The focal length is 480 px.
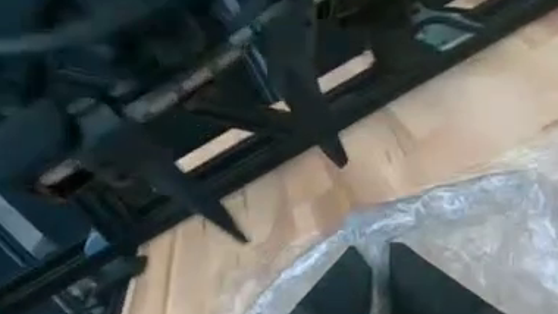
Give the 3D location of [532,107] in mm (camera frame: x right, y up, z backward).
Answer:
(215, 42, -386)

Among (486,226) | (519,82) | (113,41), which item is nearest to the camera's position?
(486,226)

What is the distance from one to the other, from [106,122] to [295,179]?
1.016 ft

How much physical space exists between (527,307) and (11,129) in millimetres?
212

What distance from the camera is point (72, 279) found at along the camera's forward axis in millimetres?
574

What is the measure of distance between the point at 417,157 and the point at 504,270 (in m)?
0.277

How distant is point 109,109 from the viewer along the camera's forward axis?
218 millimetres

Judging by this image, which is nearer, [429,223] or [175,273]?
[429,223]

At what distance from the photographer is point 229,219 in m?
0.231

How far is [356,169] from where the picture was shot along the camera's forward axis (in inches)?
18.01

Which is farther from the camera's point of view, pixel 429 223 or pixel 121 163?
pixel 121 163

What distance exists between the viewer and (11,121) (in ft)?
0.706

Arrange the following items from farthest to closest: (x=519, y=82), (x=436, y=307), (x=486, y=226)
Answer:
(x=519, y=82), (x=486, y=226), (x=436, y=307)

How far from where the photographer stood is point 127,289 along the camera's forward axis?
19.92 inches

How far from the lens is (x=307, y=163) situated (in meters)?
0.524

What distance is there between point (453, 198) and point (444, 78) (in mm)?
393

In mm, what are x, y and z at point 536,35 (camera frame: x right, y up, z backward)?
(272, 129, -483)

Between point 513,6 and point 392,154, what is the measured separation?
23.0 centimetres

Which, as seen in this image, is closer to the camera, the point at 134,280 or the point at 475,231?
the point at 475,231

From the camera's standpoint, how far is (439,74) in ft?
1.733

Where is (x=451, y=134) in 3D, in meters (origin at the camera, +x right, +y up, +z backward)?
(0.156, 0.021, -0.419)

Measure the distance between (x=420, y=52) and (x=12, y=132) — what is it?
417 mm

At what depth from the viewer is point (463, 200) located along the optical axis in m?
0.157
